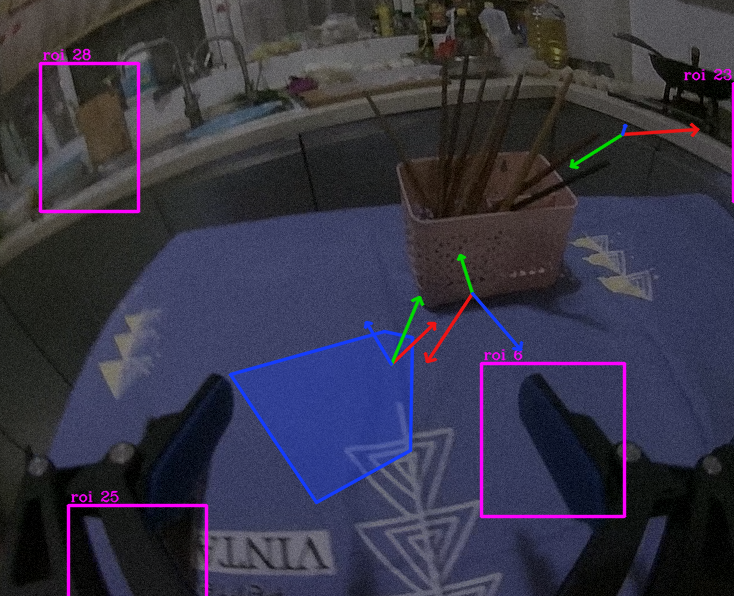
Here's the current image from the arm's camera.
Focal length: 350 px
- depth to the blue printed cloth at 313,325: 34.9 cm.
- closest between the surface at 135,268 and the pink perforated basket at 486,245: The pink perforated basket at 486,245.
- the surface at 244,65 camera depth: 89.5 cm.
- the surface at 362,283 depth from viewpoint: 38.6 cm.
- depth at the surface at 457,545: 18.8 cm.
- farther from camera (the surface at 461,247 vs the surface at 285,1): The surface at 285,1.
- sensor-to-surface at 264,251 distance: 47.1 cm.
